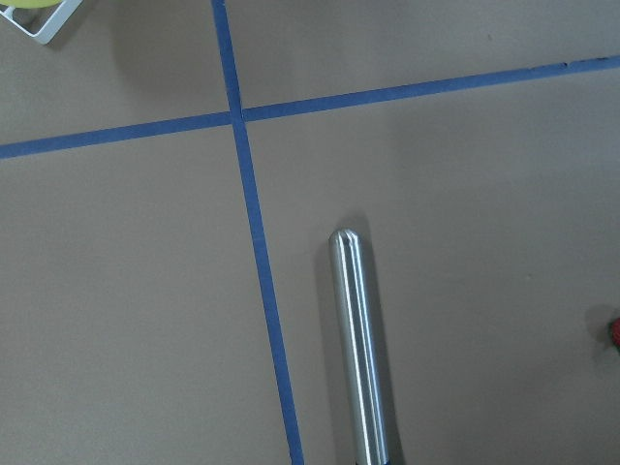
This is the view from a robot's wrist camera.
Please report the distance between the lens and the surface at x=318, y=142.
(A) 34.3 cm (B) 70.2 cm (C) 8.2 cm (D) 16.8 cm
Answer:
(A)
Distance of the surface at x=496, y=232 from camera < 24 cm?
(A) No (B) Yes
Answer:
(A)
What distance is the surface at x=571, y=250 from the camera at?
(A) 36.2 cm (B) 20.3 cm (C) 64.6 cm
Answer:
(A)
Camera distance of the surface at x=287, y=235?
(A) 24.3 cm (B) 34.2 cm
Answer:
(B)
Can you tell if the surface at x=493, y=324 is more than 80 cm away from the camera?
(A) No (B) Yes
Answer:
(A)
